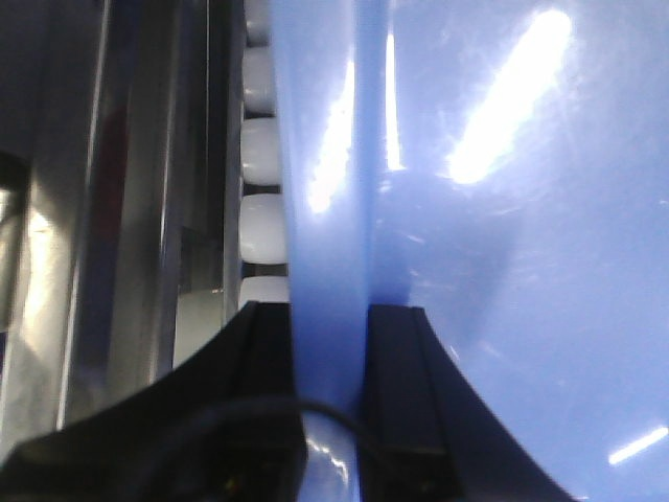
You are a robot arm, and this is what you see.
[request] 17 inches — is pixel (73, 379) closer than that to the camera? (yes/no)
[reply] yes
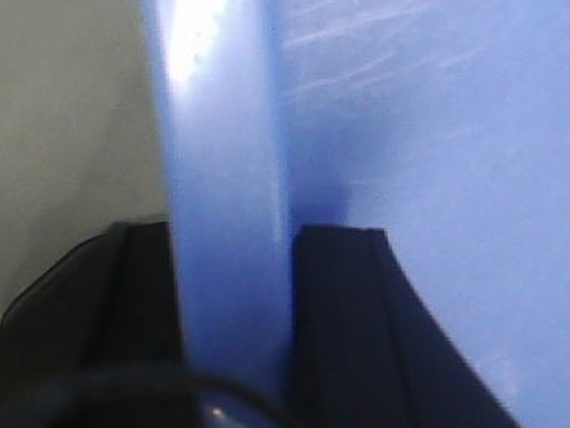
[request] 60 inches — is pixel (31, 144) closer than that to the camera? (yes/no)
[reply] yes
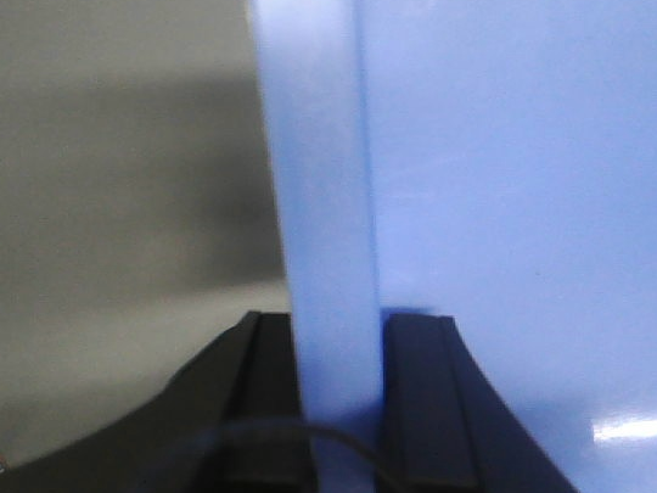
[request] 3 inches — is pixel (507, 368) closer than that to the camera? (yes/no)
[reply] no
